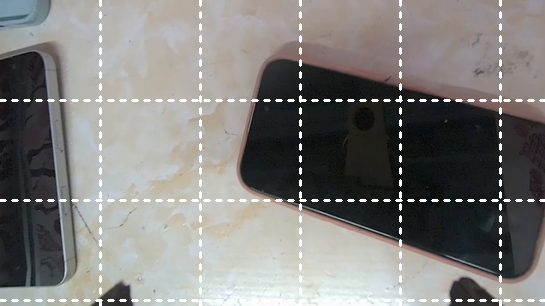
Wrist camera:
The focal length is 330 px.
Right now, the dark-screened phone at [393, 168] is 8.9 centimeters from the gripper tips.
